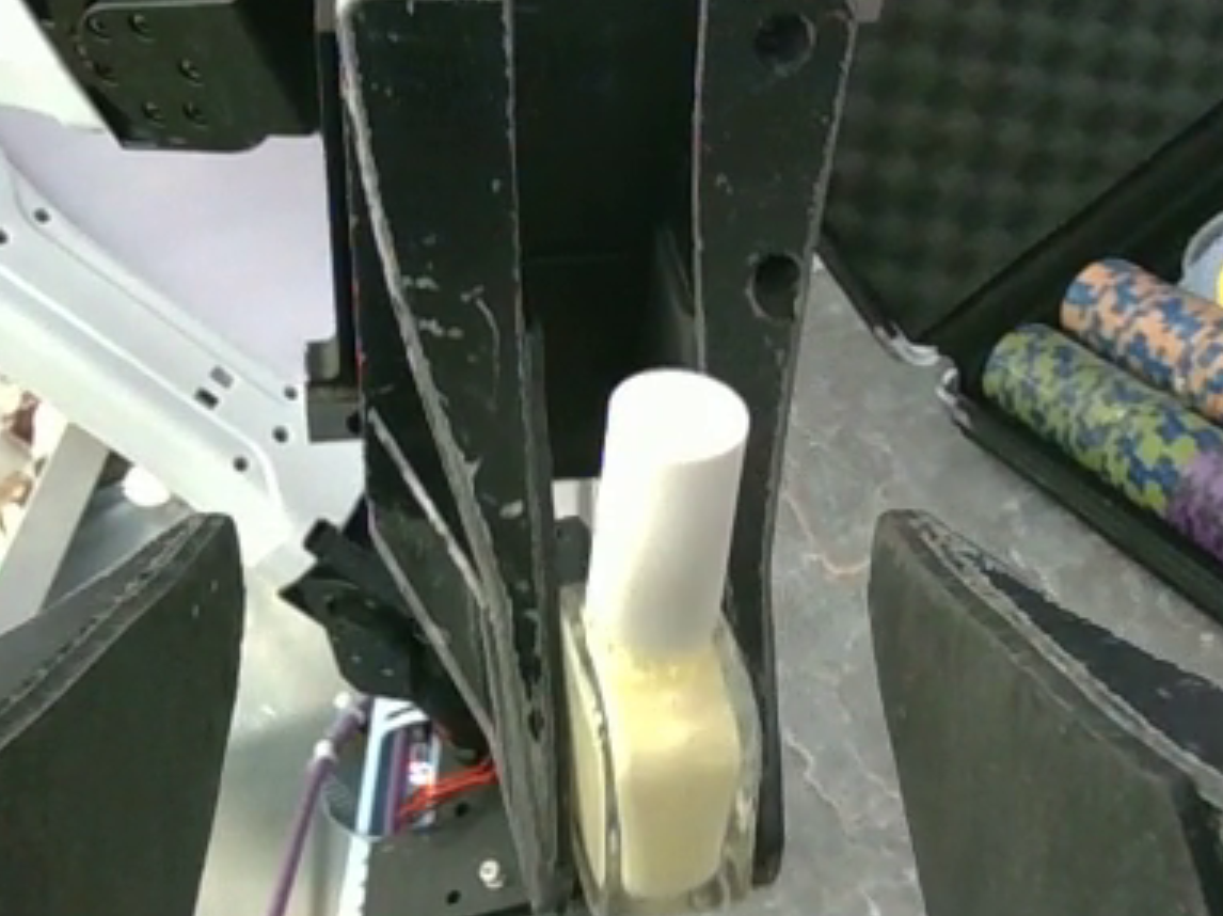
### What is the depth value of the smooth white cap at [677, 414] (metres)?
0.152 m

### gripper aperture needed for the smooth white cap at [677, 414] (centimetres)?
1.6 cm

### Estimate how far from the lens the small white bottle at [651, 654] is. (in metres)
0.163 m

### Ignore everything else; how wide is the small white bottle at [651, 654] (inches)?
0.8 in

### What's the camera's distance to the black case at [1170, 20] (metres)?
0.604 m

